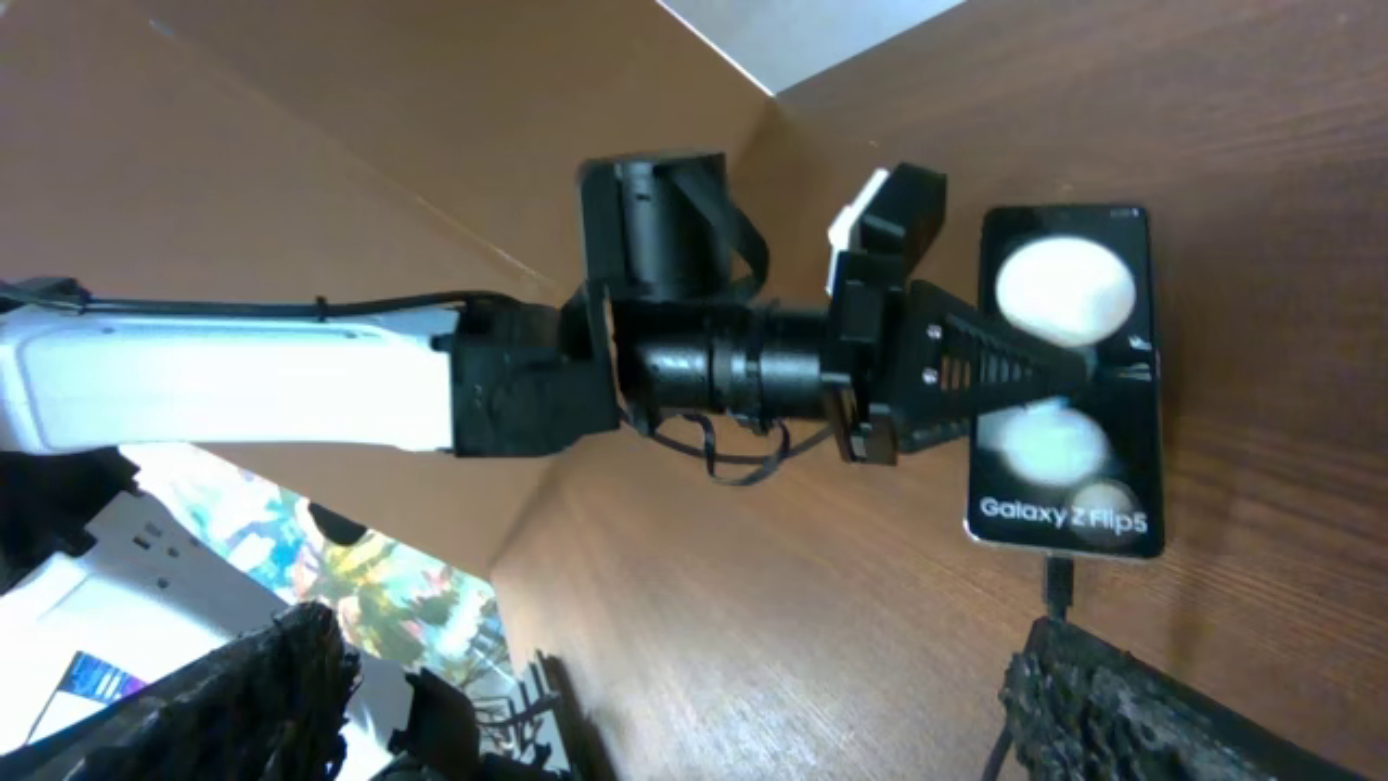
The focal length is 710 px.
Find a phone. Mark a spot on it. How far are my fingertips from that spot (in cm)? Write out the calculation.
Where the fingertips would meet: pixel (686, 647), depth ≈ 9.5 cm
Phone: pixel (1063, 452), depth ≈ 28.5 cm
Forward = object depth − fingertip depth = 28.5 − 9.5 = 19.0 cm
Right of the fingertips ≈ 15.3 cm
Down from the fingertips ≈ -0.9 cm
Straight-line distance = √(forward² + right² + down²) = √(19.0² + 15.3² + (-0.9)²) = 24.4 cm
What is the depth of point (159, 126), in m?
0.795
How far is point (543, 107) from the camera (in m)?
0.929
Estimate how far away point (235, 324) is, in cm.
29.5
